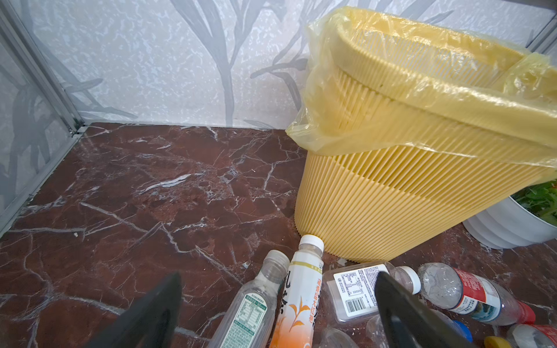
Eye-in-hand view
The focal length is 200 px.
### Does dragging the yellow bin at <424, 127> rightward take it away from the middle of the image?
yes

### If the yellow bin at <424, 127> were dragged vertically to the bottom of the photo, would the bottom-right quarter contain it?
yes

